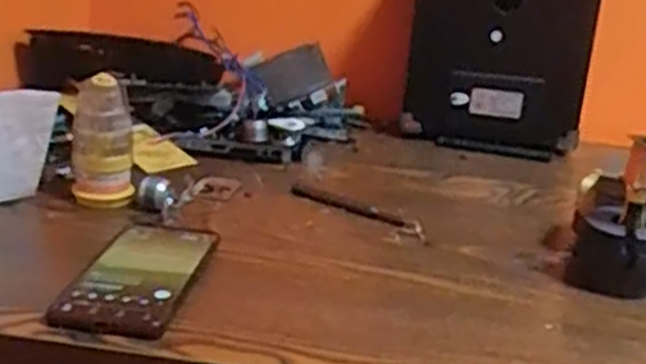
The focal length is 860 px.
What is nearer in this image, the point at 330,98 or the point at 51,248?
the point at 51,248

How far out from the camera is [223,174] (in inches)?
32.96

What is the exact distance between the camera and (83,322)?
1.728 ft

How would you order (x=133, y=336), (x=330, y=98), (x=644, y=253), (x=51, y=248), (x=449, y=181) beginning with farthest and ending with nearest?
(x=330, y=98) → (x=449, y=181) → (x=51, y=248) → (x=644, y=253) → (x=133, y=336)

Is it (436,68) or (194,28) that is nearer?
(436,68)

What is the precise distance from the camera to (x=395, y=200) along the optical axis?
772mm

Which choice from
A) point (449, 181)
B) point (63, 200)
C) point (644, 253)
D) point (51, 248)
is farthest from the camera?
point (449, 181)

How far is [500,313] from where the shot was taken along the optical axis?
0.585 metres

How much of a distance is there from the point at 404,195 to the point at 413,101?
18.0 cm

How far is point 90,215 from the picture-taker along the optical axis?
73.8cm

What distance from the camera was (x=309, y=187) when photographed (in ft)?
2.606

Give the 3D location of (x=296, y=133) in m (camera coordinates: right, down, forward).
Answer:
(-0.028, -0.051, 0.930)

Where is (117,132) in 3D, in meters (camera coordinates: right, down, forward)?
(-0.170, -0.041, 0.712)

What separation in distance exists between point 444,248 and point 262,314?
198 mm

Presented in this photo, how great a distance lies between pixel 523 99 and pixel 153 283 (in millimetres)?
526

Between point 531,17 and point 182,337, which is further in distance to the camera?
point 531,17

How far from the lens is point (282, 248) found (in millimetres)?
674

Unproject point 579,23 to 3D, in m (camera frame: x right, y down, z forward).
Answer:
(0.270, -0.166, 0.912)

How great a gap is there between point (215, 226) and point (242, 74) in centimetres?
33.1

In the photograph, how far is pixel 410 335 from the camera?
0.548m

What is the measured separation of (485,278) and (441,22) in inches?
14.10

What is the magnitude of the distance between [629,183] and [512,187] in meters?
0.240

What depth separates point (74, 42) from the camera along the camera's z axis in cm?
98.6
